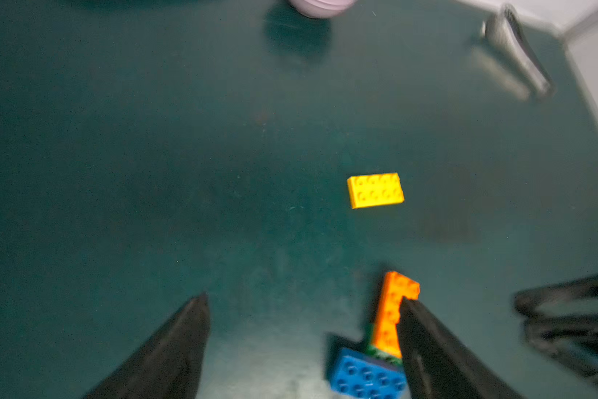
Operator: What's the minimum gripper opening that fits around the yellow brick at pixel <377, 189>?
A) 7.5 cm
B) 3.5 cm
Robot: B
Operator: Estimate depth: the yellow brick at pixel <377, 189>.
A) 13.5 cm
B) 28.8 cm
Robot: B
